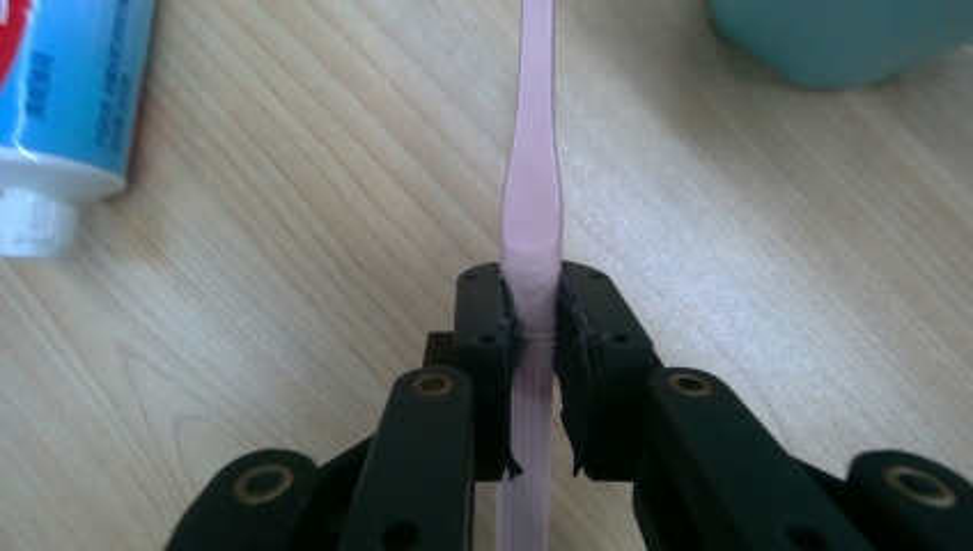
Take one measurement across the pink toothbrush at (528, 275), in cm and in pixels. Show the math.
Actual size ≈ 1.0 cm
Edges: (501, 275), (558, 275)
Apparent size = 558 − 501 = 57 px
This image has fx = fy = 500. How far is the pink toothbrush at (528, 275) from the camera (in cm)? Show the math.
Depth = focal length × actual size / apparent size = 500 × 1.0 / 57 = 8.8 cm
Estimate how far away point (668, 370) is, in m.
0.074
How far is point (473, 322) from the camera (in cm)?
7.8
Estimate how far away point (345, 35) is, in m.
0.157
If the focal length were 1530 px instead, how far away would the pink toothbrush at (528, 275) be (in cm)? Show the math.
Depth = focal length × actual size / apparent size = 1530 × 1.0 / 57 = 26.8 cm
